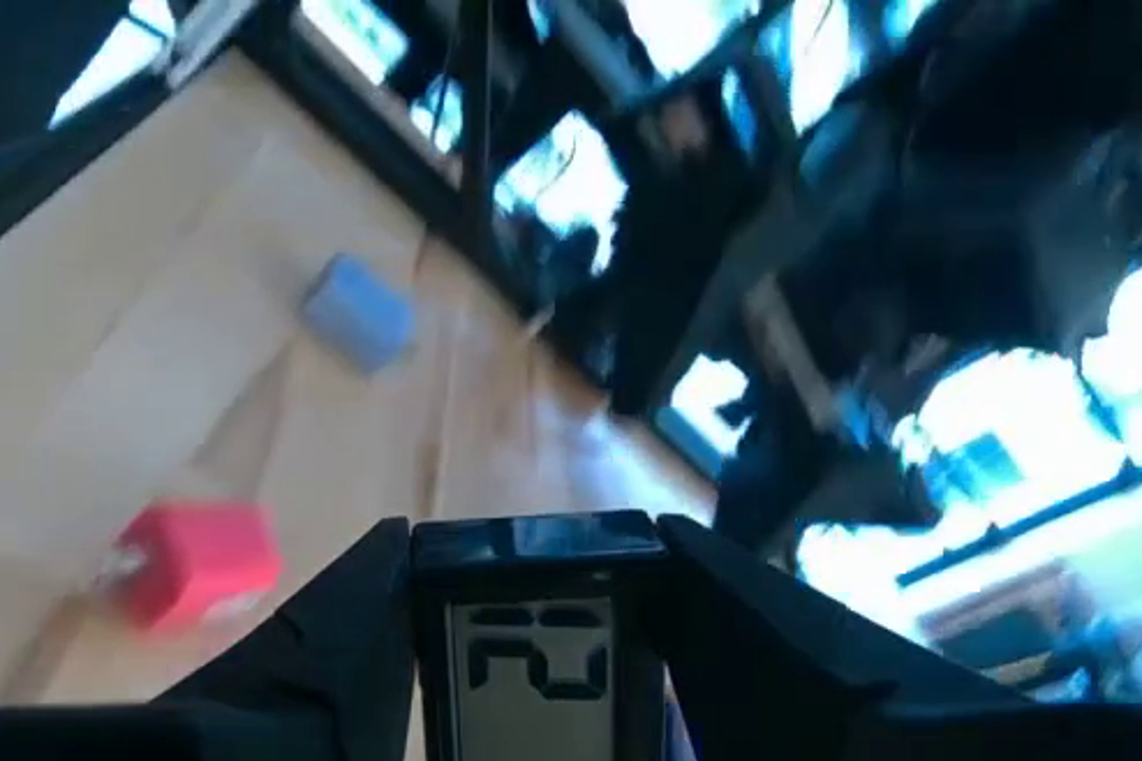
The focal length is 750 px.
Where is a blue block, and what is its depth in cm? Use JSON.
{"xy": [357, 311], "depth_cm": 40.5}
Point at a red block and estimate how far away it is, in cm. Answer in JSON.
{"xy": [202, 547], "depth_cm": 23.4}
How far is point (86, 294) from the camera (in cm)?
30.0
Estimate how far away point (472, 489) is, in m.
0.436
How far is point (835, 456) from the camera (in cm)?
25.1
